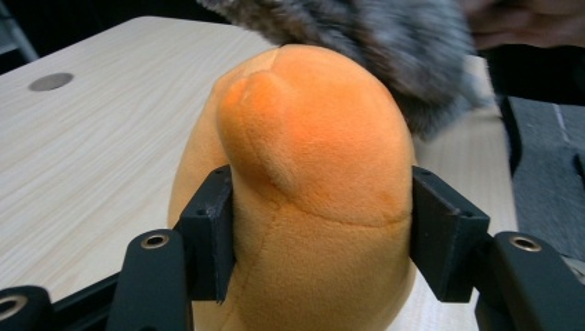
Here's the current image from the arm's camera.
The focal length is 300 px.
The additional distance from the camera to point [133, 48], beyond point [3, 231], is 23.2 centimeters.
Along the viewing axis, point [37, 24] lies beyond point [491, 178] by 129.3 centimeters.
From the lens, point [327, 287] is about 7.8 centimeters away.
